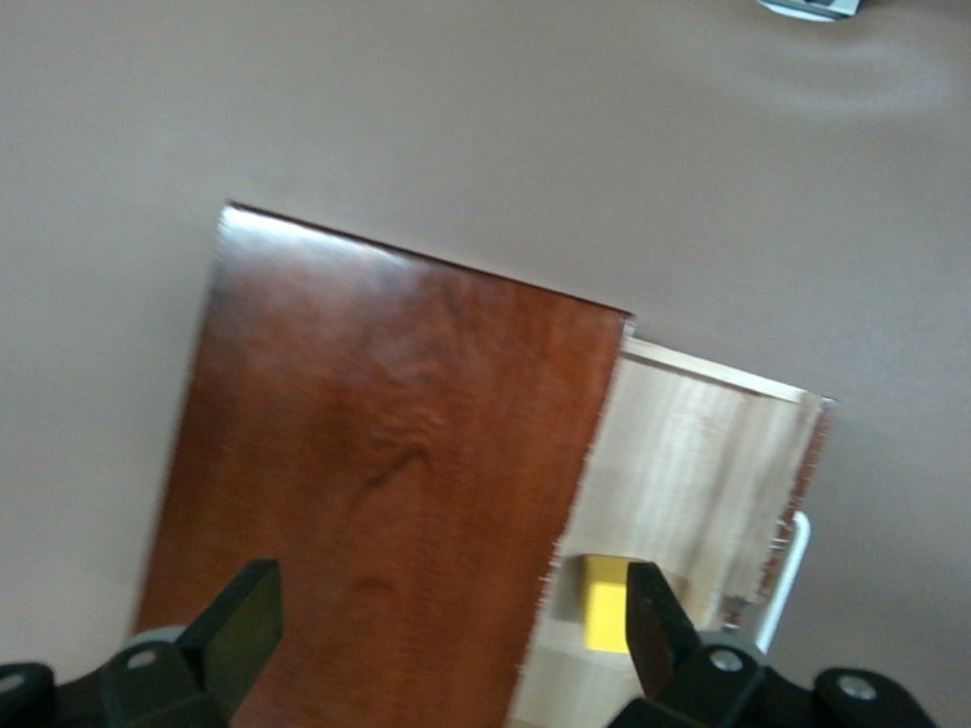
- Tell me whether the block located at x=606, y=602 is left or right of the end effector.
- Right.
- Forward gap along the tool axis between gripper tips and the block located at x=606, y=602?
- Around 22.3 centimeters.
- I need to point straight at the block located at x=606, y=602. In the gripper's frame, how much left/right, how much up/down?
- 8.8 centimeters right and 11.5 centimeters down.
